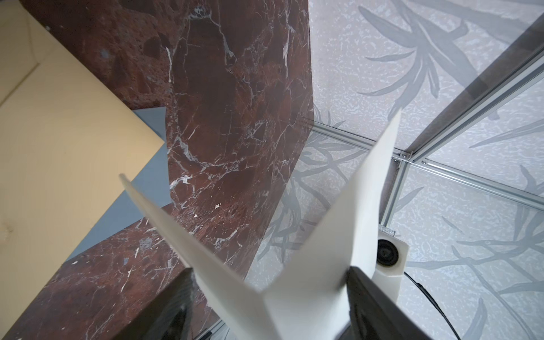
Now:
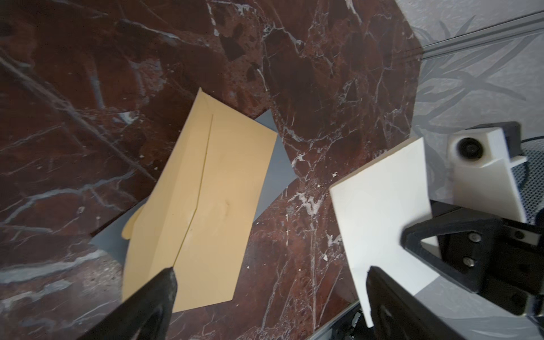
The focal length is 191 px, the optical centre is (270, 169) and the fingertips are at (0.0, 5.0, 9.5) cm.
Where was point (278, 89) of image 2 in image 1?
[187, 89]
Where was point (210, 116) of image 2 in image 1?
[31, 63]
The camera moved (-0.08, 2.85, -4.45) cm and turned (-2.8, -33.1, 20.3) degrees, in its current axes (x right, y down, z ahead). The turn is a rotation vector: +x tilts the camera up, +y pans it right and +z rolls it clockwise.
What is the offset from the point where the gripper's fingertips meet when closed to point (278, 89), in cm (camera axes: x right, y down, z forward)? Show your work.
Match in image 1: (187, 89)
Lens distortion: small, but non-square pixels can throw off triangulation
Estimated depth ≈ 26.4 cm
Right of the camera ≈ 1.1 cm
Down from the camera ≈ -10.3 cm
From the fingertips = (right, down, depth) − fingertips = (1.1, -10.3, 26.4) − (0.0, 5.0, 9.5) = (1.1, -15.3, 16.9) cm
Would closing now pinch that exact spot? no
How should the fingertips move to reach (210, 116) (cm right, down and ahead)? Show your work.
Match in image 1: (31, 63)
Lens distortion: small
With the camera's turn undone = (31, 63) rotated by (2.8, 33.1, -20.3) degrees = (191, 135)
Parallax in x = 191 − 210 = -19 px
Pixels from centre = 191 − 270 = -79 px
Depth = (focal length × move right − pixels from centre × move ahead) ÷ parallax = (191 × (-0.08) − (-79) × (-4.45)) ÷ (-19) = (-15.28 − 351.55) ÷ (-19) = -366.83 ÷ (-19) = 19.3 cm
Right of the camera ≈ -6.1 cm
Down from the camera ≈ -5.0 cm
From the fingertips = (right, down, depth) − fingertips = (-6.1, -5.0, 19.3) − (0.0, 5.0, 9.5) = (-6.1, -10.0, 9.8) cm
Would closing now pinch that exact spot? no
